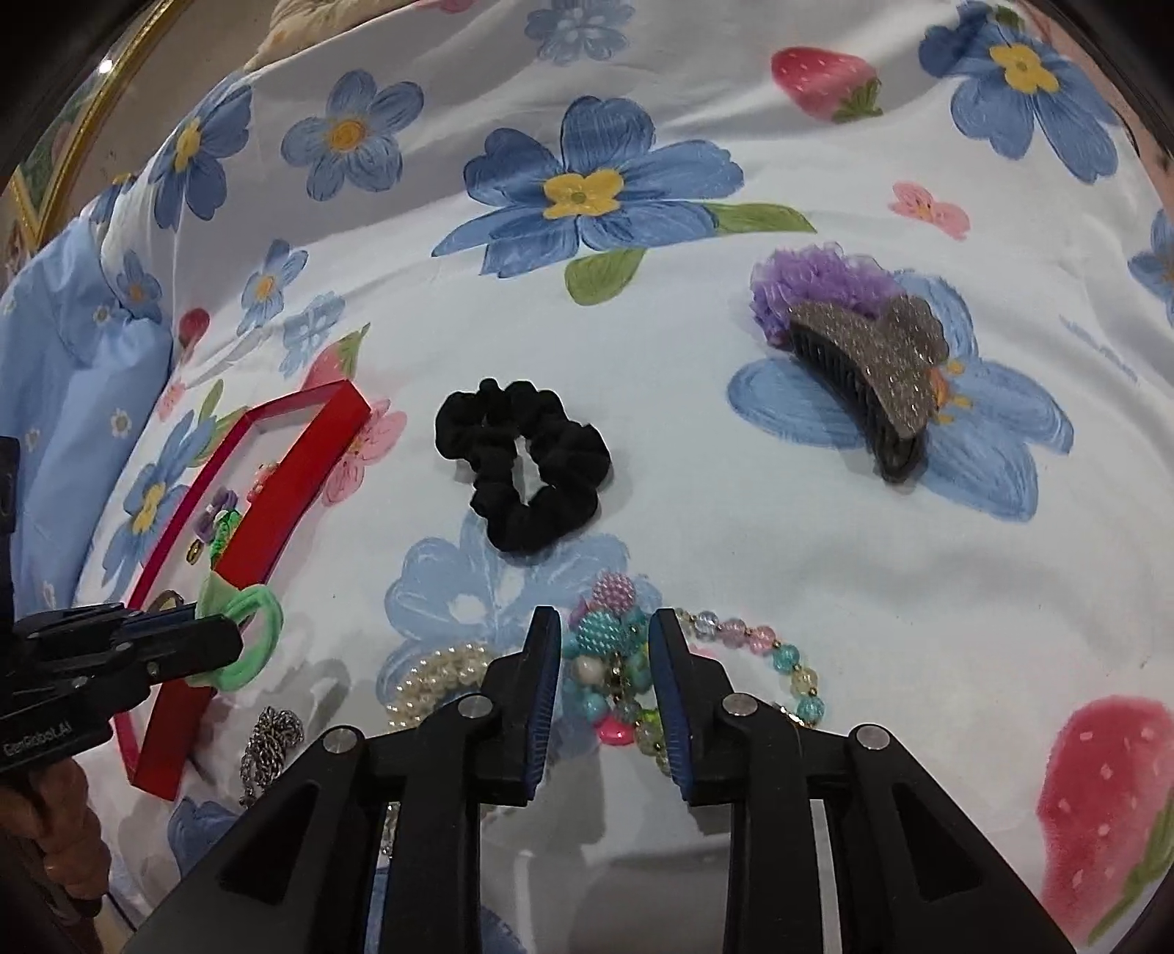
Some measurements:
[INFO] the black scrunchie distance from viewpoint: 187 millimetres
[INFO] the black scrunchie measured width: 48 millimetres
